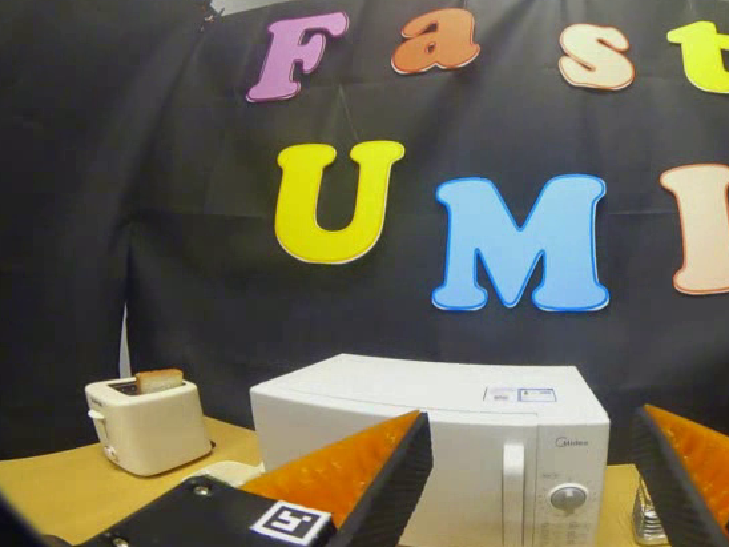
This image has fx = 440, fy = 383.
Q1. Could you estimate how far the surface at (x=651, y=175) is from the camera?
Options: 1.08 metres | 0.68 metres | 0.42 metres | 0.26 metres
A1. 0.68 metres

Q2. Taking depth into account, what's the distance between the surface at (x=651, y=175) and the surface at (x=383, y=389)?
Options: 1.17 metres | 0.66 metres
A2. 0.66 metres

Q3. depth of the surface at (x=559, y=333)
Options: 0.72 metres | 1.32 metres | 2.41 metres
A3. 0.72 metres

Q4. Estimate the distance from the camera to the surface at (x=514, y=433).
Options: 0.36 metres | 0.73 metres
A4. 0.36 metres

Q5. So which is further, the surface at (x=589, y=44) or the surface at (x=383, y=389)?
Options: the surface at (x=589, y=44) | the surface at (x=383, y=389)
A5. the surface at (x=589, y=44)

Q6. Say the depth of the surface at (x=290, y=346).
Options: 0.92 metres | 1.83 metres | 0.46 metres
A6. 0.92 metres

